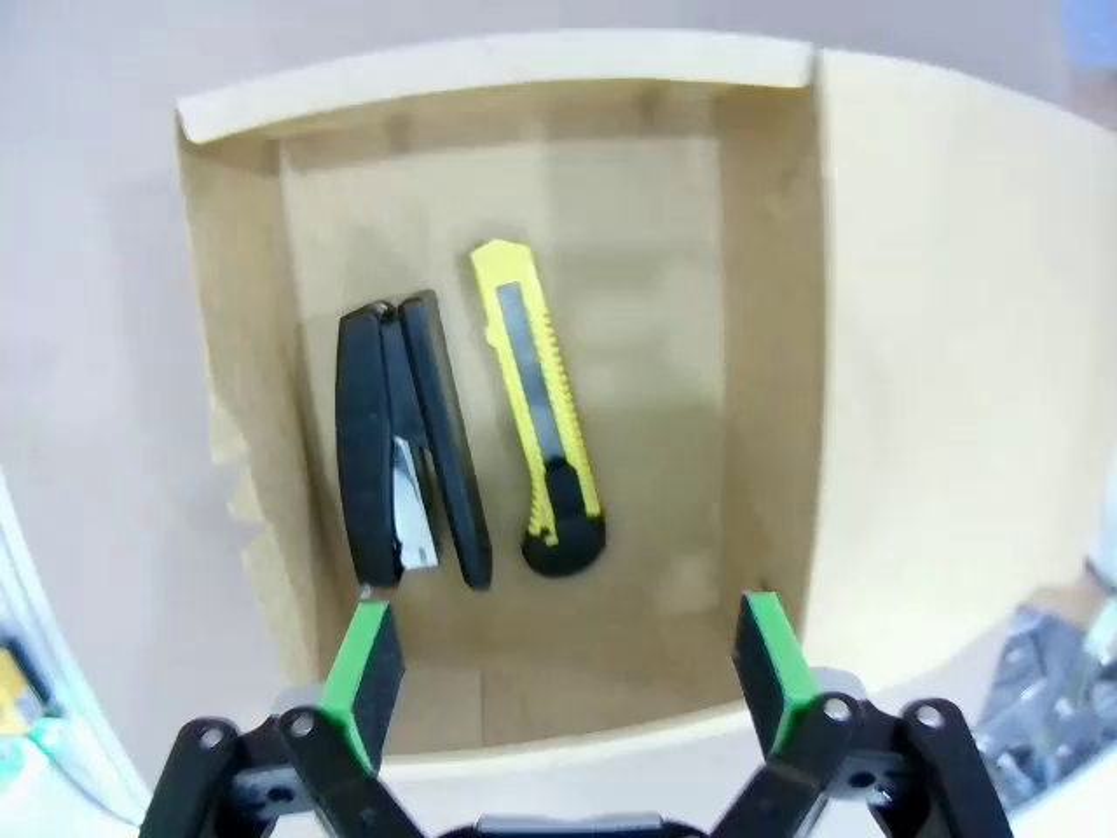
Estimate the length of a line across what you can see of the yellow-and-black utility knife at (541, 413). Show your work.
True size ≈ 14.5 cm
Edge pixels: (511, 242), (570, 575)
Apparent size = sqrt((570 - 511)^2 + (575 - 242)^2) = 338 px
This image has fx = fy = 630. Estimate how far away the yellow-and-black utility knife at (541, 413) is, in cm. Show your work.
Depth = focal length * true size / apparent size = 630 * 14.5 / 338 = 27.0 cm
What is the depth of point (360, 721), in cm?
10.1
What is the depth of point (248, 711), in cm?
29.4
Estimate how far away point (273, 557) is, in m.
0.20
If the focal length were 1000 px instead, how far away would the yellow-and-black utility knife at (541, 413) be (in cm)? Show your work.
Depth = focal length * true size / apparent size = 1000 * 14.5 / 338 = 42.9 cm
